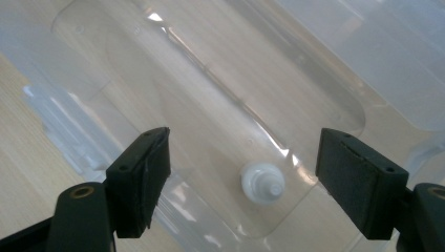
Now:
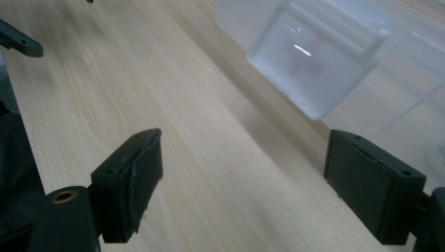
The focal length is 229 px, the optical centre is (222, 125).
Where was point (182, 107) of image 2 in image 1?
[32, 156]
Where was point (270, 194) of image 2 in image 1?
hidden
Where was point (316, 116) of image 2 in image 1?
hidden
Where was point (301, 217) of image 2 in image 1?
[140, 239]
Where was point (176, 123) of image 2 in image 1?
[29, 173]
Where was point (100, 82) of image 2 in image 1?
out of view
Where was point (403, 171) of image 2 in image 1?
on the gripper
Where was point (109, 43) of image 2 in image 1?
out of view
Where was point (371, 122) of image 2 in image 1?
[202, 146]
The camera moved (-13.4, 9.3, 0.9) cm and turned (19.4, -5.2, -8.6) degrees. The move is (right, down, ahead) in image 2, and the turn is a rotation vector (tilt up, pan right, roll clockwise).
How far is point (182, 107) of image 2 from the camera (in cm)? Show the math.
Match in image 1: (32, 156)
Lens distortion: small
Corrected for the turn = (32, 156) rotated by (-19.4, 5.2, 8.6) degrees = (43, 207)
Shift in x = 43 − 182 = -139 px
Pixels from centre = 43 − 222 = -179 px
Depth = (focal length × move right − pixels from centre × move ahead) ÷ shift = (229 × (-13.4) − (-179) × 0.9) ÷ (-139) = (-3068.6 − (-161.1)) ÷ (-139) = -2907.5 ÷ (-139) = 20.9 cm
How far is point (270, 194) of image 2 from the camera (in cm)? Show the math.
Match in image 1: hidden, so can't triangulate
Depth by eye ≈ 16.9 cm
